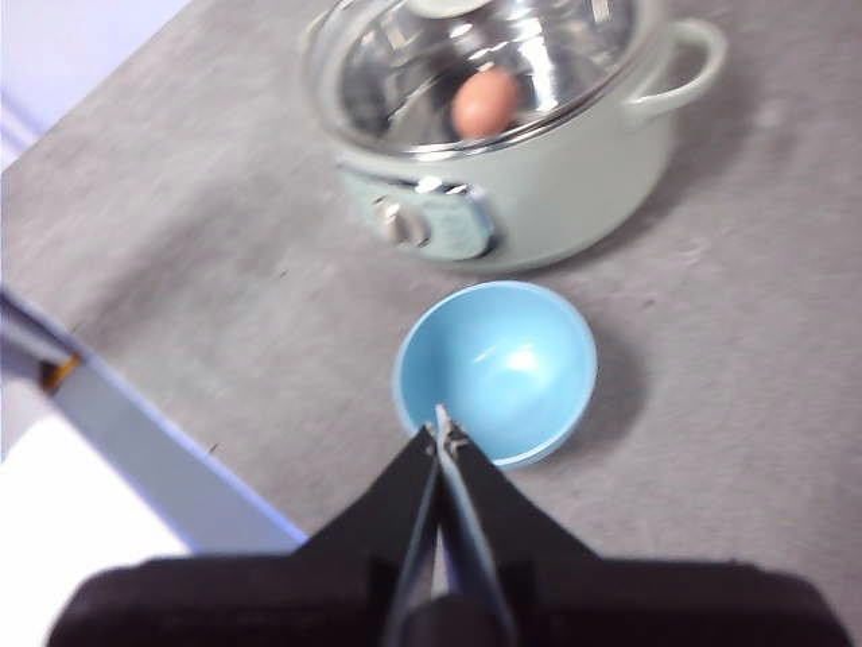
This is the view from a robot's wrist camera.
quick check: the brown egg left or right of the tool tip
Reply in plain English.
To grasp the brown egg, the jaws have to slide right.

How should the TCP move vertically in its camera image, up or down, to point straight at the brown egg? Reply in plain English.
In the wrist camera frame, the gripper points at the brown egg by going up.

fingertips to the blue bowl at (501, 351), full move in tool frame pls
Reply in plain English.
Using the gripper's own axes, the move from the fingertips to the blue bowl at (501, 351) is 4.1 centimetres to the right, 9.4 centimetres down and 25.8 centimetres forward.

